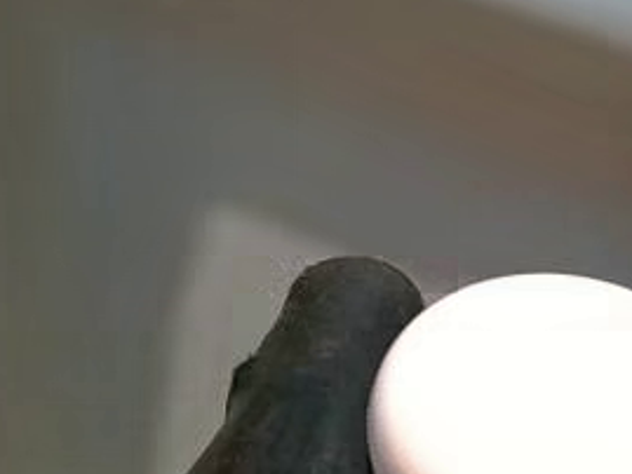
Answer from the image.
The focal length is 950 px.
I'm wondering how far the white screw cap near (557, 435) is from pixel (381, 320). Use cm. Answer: 2.1
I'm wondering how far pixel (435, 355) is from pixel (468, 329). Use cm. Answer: 0.4
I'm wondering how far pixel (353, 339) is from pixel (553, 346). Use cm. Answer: 1.6
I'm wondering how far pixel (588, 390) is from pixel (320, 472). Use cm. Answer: 2.0
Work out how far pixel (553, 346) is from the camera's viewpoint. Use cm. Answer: 7.0
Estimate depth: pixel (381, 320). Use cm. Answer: 8.1
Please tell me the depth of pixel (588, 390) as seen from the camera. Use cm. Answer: 6.7
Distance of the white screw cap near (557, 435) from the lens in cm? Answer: 6.4
